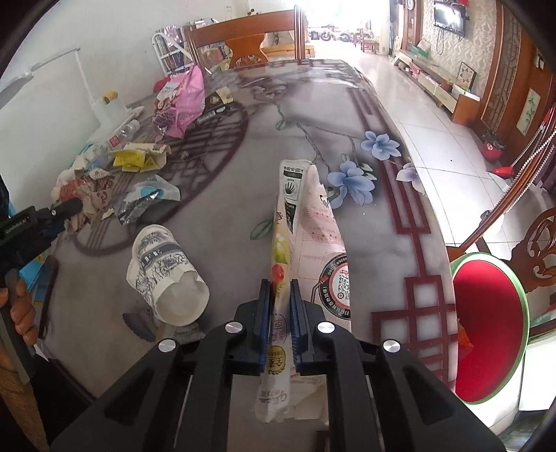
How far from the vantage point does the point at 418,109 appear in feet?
5.331

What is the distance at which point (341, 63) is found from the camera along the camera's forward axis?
46.7cm

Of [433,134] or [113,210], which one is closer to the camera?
[113,210]

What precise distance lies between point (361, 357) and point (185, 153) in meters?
0.345

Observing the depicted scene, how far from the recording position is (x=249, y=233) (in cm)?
20.9

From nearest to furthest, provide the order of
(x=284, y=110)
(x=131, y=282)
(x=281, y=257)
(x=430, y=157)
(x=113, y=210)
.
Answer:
1. (x=281, y=257)
2. (x=131, y=282)
3. (x=113, y=210)
4. (x=284, y=110)
5. (x=430, y=157)

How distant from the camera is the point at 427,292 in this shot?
151 mm

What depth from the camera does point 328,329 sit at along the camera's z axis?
0.246ft

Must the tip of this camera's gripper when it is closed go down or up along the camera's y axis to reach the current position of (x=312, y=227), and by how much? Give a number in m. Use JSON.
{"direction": "up", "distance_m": 0.041}

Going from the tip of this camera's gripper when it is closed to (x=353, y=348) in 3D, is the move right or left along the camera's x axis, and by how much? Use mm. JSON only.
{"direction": "right", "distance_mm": 25}

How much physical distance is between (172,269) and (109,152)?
1.288 feet

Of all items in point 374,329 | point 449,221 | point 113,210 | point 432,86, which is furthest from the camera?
point 432,86

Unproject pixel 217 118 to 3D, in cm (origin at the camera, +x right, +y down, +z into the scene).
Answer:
(-11.6, -21.9, 34.9)

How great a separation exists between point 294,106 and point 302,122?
0.063 meters

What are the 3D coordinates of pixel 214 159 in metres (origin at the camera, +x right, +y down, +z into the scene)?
(-0.090, -0.107, 0.280)

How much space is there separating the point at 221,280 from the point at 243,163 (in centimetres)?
15.4

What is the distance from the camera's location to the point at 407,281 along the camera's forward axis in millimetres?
161

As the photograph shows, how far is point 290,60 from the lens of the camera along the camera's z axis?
515mm

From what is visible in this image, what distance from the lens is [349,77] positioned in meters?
0.398

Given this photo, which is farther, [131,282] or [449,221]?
[449,221]

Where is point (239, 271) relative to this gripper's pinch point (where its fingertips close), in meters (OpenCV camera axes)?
(-0.036, -0.003, 0.061)

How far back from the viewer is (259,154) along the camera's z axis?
0.884ft

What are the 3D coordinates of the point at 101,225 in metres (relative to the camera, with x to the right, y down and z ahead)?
(-0.289, -0.015, 0.259)

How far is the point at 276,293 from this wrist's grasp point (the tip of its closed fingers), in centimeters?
2.5

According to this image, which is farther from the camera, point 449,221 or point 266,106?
point 449,221

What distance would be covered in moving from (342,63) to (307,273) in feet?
2.164

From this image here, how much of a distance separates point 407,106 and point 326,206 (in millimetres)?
2410
